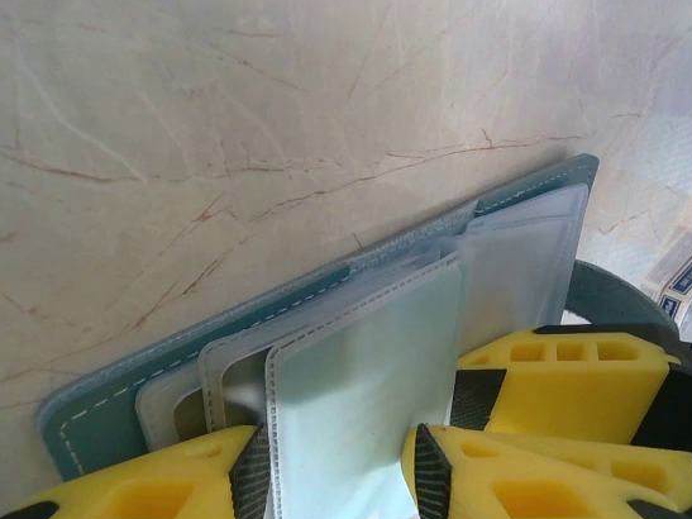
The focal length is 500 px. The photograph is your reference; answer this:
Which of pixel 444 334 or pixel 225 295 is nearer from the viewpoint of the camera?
pixel 225 295

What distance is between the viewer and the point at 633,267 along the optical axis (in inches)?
10.86

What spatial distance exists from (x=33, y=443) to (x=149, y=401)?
17mm

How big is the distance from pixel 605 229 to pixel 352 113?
6.56 inches

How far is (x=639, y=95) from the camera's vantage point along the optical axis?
0.174m

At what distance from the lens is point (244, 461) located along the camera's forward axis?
0.074 metres

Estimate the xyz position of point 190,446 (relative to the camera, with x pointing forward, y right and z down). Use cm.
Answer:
(7.7, -2.4, 2.9)

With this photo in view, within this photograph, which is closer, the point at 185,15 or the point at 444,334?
the point at 185,15

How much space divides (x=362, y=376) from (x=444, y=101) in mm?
59

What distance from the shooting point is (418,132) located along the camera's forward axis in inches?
3.94

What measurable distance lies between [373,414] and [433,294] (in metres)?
0.031

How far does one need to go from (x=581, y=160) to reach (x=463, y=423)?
0.292 feet

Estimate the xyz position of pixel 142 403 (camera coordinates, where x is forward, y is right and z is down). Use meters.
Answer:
(0.075, -0.031, 0.022)

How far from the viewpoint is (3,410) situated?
0.065 m

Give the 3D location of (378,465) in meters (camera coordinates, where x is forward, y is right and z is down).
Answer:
(0.127, 0.008, 0.053)

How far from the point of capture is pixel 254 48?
0.224ft

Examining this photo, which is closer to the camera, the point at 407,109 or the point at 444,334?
the point at 407,109

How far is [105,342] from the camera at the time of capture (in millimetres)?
72

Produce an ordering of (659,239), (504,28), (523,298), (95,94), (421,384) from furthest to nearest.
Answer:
(659,239) → (523,298) → (421,384) → (504,28) → (95,94)

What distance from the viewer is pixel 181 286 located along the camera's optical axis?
7.7cm

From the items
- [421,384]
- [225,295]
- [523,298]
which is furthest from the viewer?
[523,298]

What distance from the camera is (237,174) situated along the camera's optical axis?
0.075m

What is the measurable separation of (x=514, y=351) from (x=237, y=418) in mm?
95
